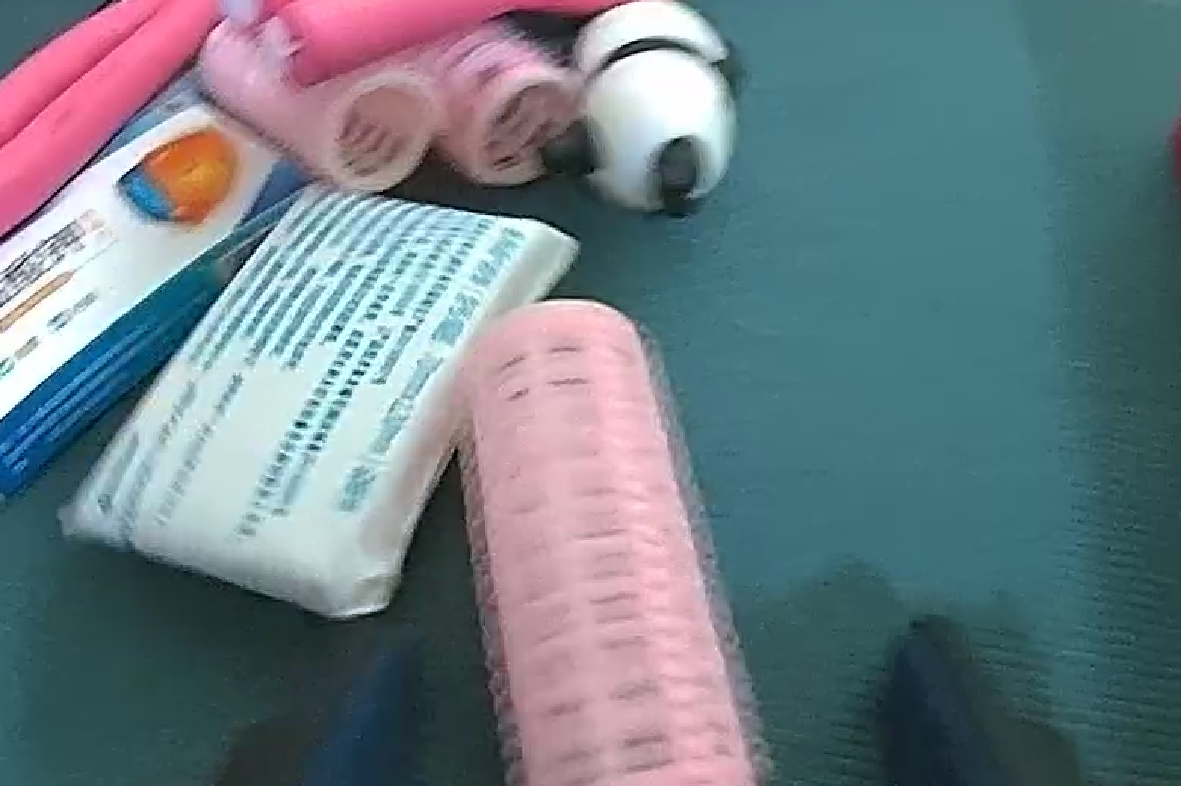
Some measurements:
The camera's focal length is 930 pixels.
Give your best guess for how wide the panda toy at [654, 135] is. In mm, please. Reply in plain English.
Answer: The panda toy at [654, 135] is roughly 29 mm across.
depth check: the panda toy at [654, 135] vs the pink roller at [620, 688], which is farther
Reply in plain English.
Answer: Between the panda toy at [654, 135] and the pink roller at [620, 688], the one lying at greater depth is the panda toy.
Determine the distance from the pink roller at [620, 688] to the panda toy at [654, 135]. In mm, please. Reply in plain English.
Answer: The pink roller at [620, 688] and the panda toy at [654, 135] sit about 100 mm from each other.
